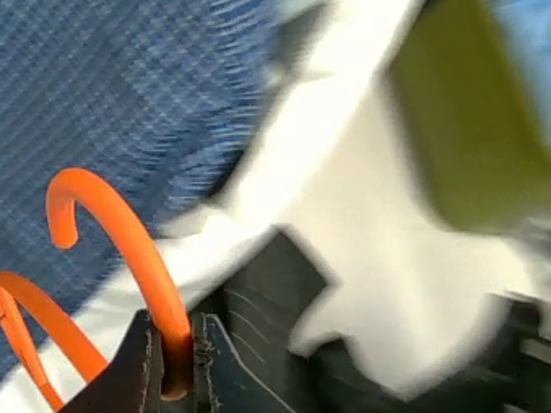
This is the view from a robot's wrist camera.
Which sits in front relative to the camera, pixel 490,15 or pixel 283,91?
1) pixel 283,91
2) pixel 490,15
1)

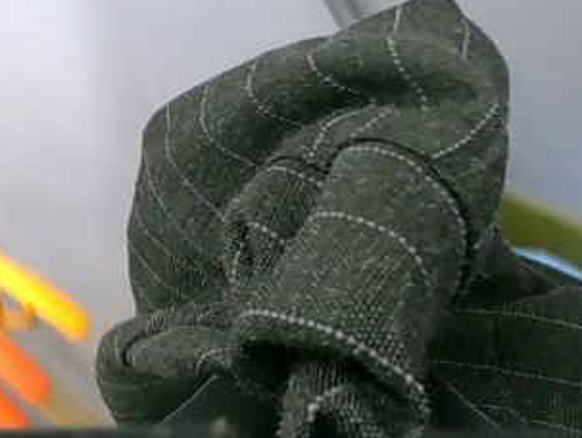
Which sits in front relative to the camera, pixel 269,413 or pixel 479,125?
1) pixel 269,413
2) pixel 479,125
1)

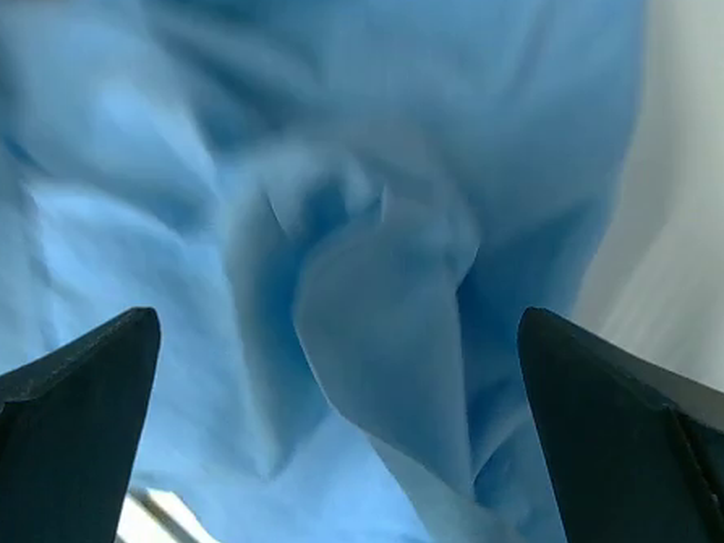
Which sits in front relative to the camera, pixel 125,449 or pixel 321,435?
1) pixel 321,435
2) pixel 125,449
2)

